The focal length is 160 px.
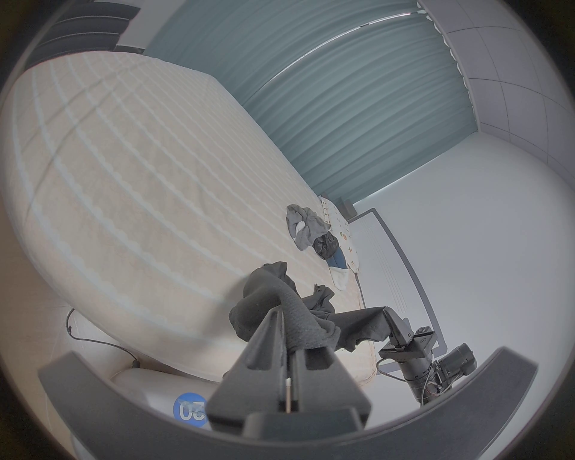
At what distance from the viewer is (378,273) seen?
1084 millimetres

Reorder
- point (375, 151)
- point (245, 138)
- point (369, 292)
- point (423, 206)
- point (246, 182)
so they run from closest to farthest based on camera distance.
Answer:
point (246, 182) < point (245, 138) < point (369, 292) < point (423, 206) < point (375, 151)

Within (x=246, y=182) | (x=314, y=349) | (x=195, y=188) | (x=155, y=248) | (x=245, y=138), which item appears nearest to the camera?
(x=314, y=349)

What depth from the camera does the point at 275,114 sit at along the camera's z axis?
1320mm

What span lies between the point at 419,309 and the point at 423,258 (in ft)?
1.296

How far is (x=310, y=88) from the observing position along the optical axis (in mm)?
1139

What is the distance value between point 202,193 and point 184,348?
32.8 cm

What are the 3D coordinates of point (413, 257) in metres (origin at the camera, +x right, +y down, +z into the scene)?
(0.972, 0.210, 0.971)

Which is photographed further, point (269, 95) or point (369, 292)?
point (269, 95)

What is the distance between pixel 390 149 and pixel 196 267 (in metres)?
2.026

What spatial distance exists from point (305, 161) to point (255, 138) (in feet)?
2.764

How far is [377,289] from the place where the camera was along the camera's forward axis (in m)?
1.005

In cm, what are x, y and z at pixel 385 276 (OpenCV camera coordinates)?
(75.4, 35.5, 102.9)

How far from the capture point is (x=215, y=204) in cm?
36.8

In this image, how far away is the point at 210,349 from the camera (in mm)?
201

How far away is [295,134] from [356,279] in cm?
149.4

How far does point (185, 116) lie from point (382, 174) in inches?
77.41

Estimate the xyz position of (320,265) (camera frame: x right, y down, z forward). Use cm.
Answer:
(16.5, 17.6, 74.1)

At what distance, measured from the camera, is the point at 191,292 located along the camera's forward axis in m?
0.228

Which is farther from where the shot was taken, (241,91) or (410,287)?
(241,91)

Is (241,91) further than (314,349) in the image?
Yes

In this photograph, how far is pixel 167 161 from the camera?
0.288m

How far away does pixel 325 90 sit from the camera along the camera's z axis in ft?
3.734
